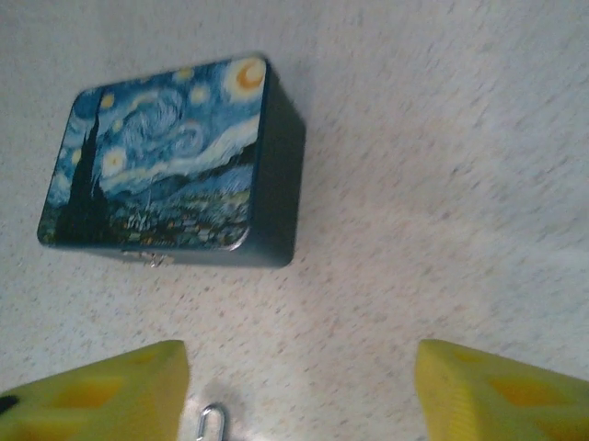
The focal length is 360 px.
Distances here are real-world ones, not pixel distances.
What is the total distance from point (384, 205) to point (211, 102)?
0.439ft

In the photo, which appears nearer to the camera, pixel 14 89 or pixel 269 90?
pixel 269 90

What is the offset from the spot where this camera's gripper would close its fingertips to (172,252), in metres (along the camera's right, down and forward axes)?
(-0.075, -0.018, 0.122)

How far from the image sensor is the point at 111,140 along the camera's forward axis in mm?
255

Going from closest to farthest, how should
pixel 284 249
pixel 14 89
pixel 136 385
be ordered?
pixel 136 385 < pixel 284 249 < pixel 14 89

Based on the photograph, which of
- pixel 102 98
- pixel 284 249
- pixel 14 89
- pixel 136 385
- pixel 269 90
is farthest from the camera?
pixel 14 89

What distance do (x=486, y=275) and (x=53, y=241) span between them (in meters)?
0.28

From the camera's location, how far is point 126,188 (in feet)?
0.77

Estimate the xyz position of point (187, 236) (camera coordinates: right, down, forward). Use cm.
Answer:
(-6.3, 0.7, 20.7)

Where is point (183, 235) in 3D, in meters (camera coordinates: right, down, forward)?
(-0.065, 0.007, 0.209)

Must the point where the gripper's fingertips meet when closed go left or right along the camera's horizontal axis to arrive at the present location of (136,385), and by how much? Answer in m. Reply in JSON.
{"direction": "left", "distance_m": 0.032}

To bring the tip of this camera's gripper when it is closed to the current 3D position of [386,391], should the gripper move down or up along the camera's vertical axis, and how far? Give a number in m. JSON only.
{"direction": "down", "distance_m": 0.067}

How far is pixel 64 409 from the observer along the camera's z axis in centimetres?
6.1

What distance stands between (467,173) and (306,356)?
0.16 metres

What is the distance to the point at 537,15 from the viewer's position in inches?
9.78

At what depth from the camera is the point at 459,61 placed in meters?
0.26

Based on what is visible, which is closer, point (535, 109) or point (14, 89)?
point (535, 109)

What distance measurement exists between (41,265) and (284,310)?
267mm

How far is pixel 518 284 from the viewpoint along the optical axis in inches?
8.19

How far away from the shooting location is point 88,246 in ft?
0.77

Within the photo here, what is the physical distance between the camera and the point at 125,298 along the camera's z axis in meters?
0.31

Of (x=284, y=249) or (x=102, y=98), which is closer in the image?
(x=284, y=249)

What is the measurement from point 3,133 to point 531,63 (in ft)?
1.86

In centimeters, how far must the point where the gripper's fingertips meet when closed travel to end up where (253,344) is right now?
17.2

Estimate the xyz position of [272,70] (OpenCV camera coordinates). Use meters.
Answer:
(-0.014, -0.096, 0.225)

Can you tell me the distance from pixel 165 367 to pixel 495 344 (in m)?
0.19

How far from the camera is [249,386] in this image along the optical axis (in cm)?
24.7
